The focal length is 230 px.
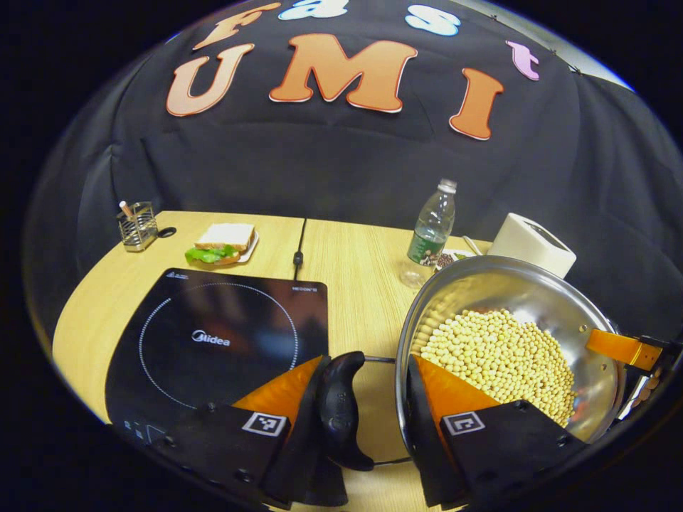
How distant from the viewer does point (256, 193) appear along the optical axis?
23.38 inches

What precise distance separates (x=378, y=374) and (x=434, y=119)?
64.2 centimetres

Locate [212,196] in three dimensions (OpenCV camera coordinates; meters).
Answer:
(-0.401, -0.207, 0.599)

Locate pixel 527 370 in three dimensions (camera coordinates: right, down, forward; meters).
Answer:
(0.165, 0.118, 0.127)

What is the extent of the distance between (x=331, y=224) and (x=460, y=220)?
16.55 inches

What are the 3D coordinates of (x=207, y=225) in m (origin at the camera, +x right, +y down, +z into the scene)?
(-0.346, -0.090, 0.506)

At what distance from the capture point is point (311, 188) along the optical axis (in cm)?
59.1

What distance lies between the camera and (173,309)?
0.718 ft

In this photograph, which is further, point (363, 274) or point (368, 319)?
point (363, 274)

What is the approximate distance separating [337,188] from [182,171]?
1.674 feet

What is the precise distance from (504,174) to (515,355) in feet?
2.191

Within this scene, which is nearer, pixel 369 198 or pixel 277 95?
pixel 277 95

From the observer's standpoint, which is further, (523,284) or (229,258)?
(229,258)

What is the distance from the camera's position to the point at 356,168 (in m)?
0.557

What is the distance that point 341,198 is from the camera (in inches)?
24.14

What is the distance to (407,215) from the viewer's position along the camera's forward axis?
64.9 centimetres

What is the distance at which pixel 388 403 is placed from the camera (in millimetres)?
195

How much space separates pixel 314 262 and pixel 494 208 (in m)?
0.622

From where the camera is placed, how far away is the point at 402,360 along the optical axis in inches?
4.03

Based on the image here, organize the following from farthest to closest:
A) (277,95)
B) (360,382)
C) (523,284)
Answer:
(277,95) > (360,382) > (523,284)

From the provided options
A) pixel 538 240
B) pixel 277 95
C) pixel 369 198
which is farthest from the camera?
pixel 369 198

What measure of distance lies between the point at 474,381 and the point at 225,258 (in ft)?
1.337

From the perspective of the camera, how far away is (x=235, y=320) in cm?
23.3
